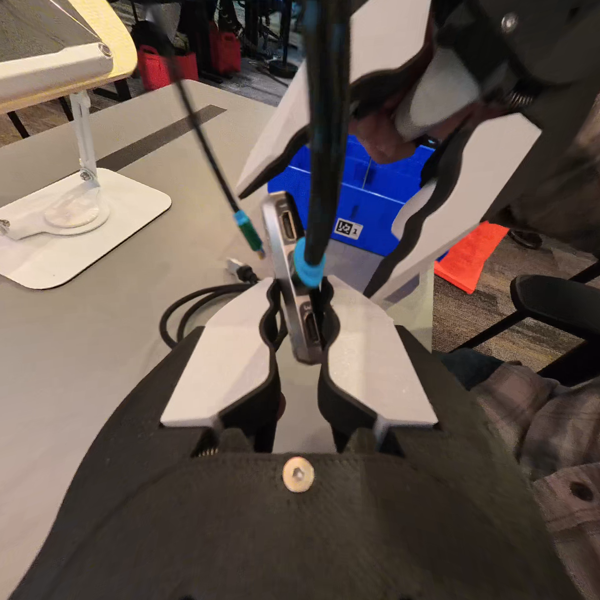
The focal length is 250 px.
between the switch @ (293,302) and the bench @ (81,341) which is further from camera
Answer: the bench
The spot at (114,367) or the spot at (119,190), which one's closer?
Answer: the spot at (114,367)
Which is at less depth: the spot at (465,117) or the spot at (530,102)?
Answer: the spot at (530,102)
What distance separates the switch @ (293,302) from the spot at (204,429)?
Answer: 64 millimeters
Quick one: how much further out is the spot at (427,294) than the spot at (204,429)?
Answer: 327 millimeters
Find the distance between the spot at (170,286) and the camera.
Answer: 323 millimeters
